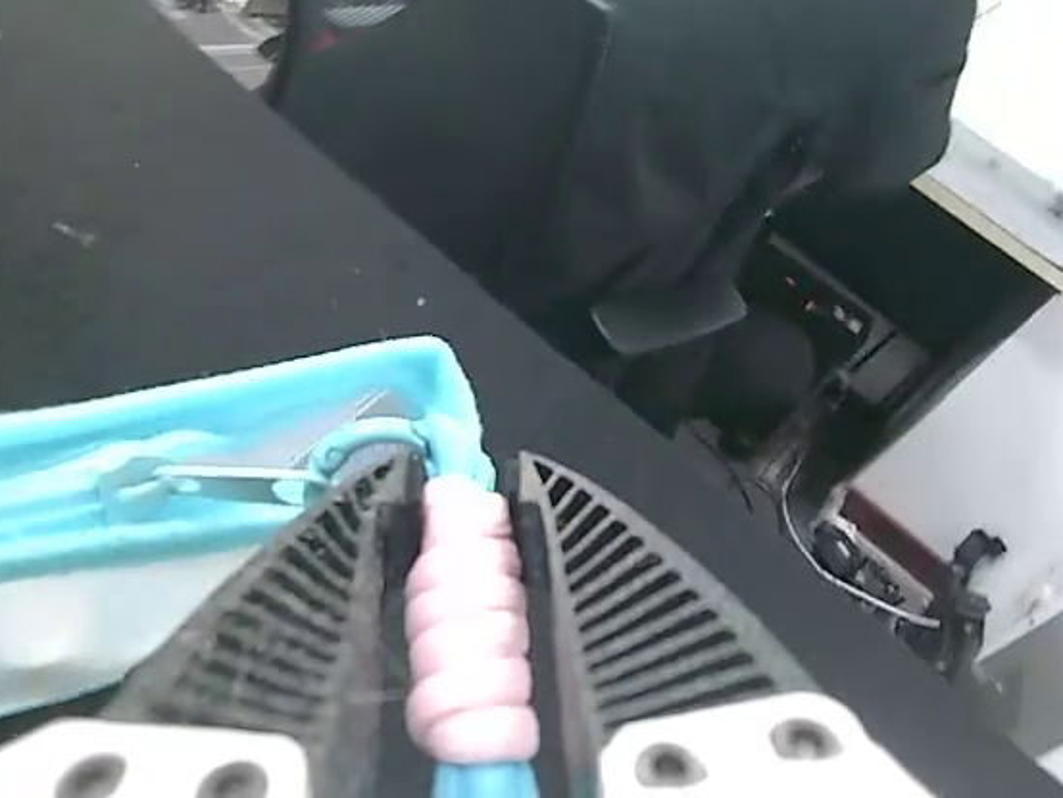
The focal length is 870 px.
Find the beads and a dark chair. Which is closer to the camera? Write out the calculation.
Beads: at (464, 616), depth ≈ 11.3 cm
Dark chair: at (444, 68), depth ≈ 67.1 cm
Comparison: 11.3 < 67.1
Closer: beads
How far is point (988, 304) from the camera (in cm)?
135.8
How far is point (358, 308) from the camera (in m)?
0.481
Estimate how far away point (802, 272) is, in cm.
153.8
